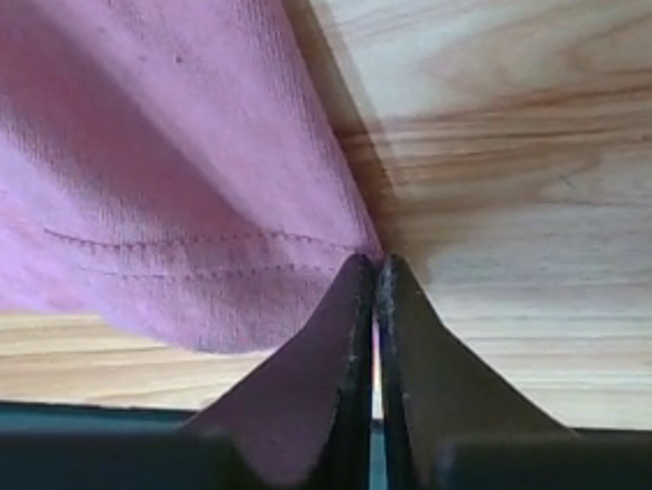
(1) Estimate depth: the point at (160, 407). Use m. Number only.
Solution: 0.213
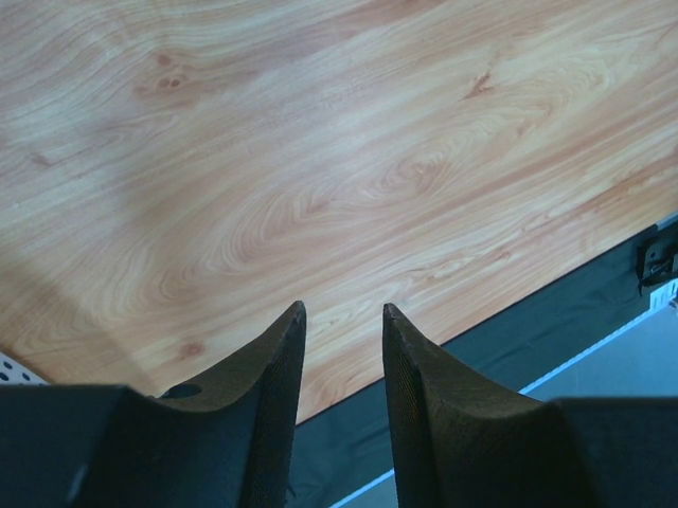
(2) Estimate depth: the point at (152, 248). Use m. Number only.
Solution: 0.239
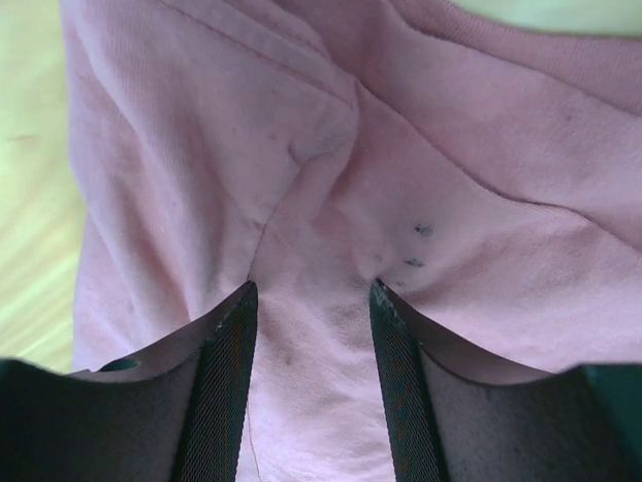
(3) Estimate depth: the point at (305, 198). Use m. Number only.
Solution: 0.132
